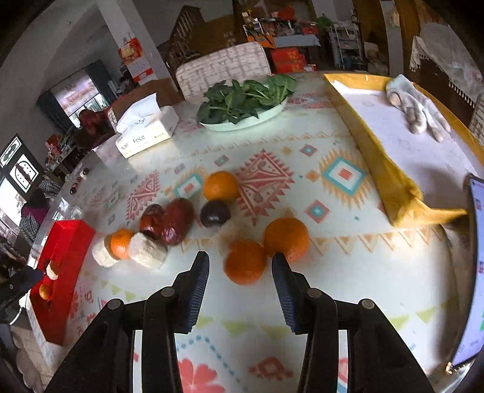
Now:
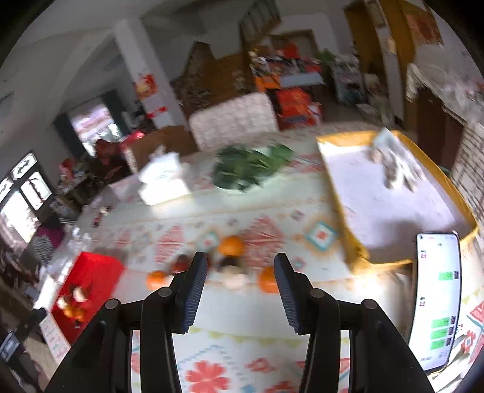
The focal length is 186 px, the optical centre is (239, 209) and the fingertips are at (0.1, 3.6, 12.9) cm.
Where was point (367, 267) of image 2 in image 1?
[419, 215]
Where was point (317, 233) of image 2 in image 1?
[338, 172]
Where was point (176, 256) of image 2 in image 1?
[148, 207]
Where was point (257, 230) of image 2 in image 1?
[256, 167]
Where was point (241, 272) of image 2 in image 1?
[235, 224]
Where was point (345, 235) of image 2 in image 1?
[380, 173]
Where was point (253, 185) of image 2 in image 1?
[248, 118]
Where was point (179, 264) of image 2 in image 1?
[149, 216]
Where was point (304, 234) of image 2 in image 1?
[320, 172]
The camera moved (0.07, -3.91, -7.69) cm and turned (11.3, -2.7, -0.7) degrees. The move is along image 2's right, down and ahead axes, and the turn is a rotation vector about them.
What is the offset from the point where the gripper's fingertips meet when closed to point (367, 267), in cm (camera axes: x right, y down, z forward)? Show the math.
In image 1: (419, 215)
Lens distortion: too large to triangulate
Depth ≈ 15.5 cm
Right of the camera ≈ 13.5 cm
Down from the camera ≈ 6.2 cm
From the fingertips = (right, down, depth) − fingertips = (13.5, 6.2, 15.5) − (0.1, 3.6, 12.9) = (13.4, 2.6, 2.6) cm
If I closed now, would that point be between the fingertips? no
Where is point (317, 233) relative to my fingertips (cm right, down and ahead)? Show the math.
In image 1: (338, 172)
Lens distortion: too large to triangulate
Depth ≈ 24.8 cm
Right of the camera ≈ 11.2 cm
Down from the camera ≈ 3.5 cm
From the fingertips = (right, down, depth) − fingertips = (11.2, 3.5, 24.8) − (0.1, 3.6, 12.9) = (11.1, -0.1, 11.9) cm
If I closed now, would that point be between the fingertips? no
